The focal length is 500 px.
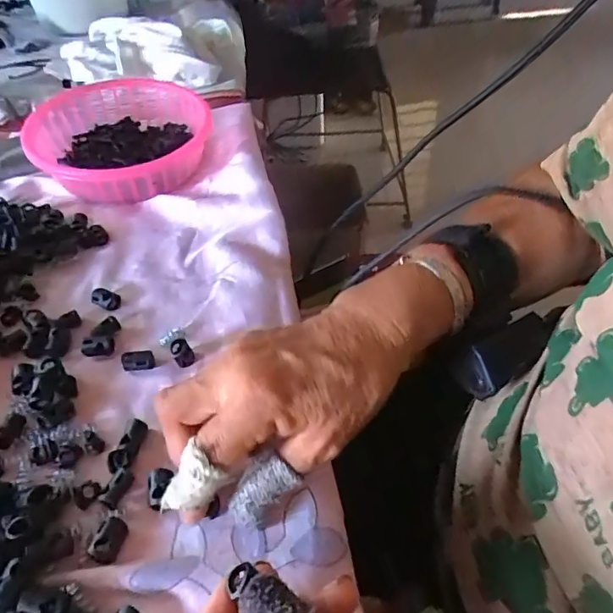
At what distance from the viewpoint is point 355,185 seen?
1087 millimetres

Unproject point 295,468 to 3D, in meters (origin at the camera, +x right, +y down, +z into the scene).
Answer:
(-0.006, 0.080, 0.247)

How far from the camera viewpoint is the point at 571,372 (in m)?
0.241

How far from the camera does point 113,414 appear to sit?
0.307m

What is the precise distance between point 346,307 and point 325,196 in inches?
32.91

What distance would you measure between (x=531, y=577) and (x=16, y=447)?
0.279 m

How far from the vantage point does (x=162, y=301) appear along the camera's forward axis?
37.1 centimetres

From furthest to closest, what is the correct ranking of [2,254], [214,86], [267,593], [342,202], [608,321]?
1. [342,202]
2. [214,86]
3. [2,254]
4. [608,321]
5. [267,593]

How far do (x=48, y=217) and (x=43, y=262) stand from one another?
0.055m

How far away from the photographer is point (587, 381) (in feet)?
0.748

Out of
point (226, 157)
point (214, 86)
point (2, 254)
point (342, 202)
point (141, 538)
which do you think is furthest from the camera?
point (342, 202)

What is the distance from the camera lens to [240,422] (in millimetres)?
226

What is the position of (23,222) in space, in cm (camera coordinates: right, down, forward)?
(-24.3, -7.2, 42.9)

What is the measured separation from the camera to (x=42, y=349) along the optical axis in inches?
13.26

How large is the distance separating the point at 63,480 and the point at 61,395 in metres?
0.056

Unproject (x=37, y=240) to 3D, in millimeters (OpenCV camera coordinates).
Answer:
(-220, -54, 410)

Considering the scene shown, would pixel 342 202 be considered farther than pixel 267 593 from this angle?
Yes

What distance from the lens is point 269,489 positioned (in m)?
0.245

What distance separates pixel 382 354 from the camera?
25.0 cm

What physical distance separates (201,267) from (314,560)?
238 mm

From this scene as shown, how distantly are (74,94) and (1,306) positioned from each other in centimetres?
26.5

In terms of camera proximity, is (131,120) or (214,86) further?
(214,86)

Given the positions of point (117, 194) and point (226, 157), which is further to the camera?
point (226, 157)
